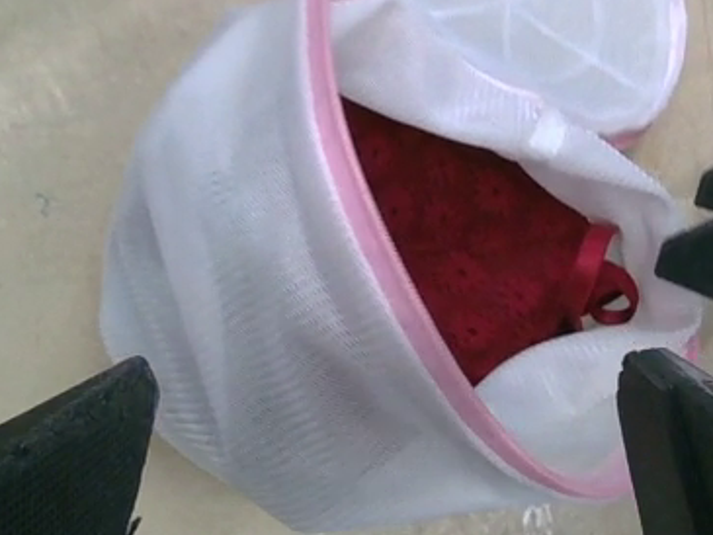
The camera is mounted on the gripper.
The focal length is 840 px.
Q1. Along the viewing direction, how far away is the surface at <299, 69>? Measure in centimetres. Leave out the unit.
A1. 18.9

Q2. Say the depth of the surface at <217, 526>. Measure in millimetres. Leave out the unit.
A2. 283

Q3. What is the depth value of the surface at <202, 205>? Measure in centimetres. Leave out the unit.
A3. 19.6

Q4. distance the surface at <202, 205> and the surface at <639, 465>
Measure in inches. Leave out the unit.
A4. 4.4

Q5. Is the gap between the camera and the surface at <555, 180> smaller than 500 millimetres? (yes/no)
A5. yes

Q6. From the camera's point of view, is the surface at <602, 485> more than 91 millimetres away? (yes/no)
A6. yes

